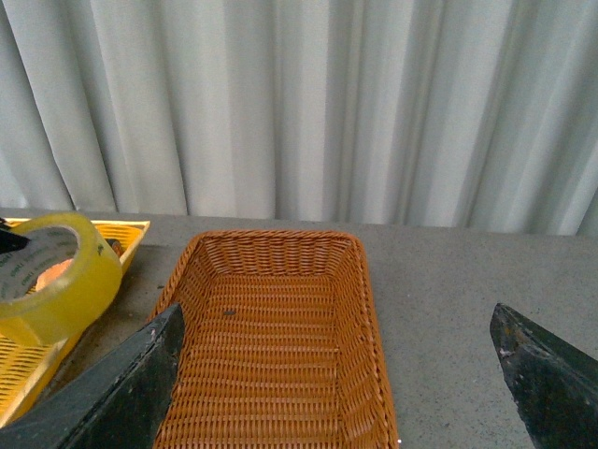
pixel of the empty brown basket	(272, 366)
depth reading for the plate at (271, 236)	no plate in view
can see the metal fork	0
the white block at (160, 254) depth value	not visible
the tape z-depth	12in
